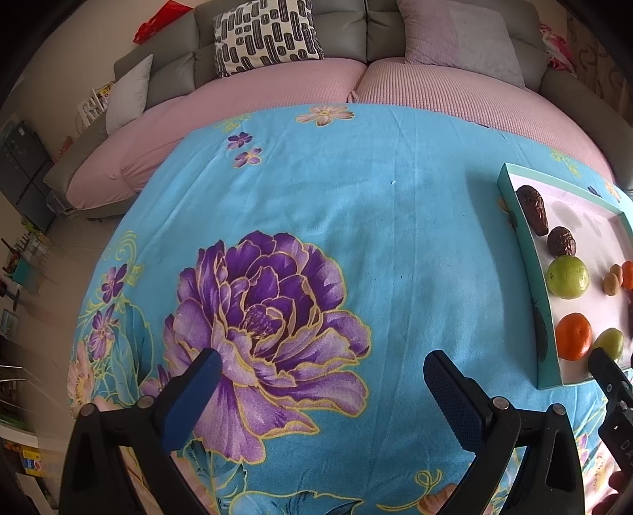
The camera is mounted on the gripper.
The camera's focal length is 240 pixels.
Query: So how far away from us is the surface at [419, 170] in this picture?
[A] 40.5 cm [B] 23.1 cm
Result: B
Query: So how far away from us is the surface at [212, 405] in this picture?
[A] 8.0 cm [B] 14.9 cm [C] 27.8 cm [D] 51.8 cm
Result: B
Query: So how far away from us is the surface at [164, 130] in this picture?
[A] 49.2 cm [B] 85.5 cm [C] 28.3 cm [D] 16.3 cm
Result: A
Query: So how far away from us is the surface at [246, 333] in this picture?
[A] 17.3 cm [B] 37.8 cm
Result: A
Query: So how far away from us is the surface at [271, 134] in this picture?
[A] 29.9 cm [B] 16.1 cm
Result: A
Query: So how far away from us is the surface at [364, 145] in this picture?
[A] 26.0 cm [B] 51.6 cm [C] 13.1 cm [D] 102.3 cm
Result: A
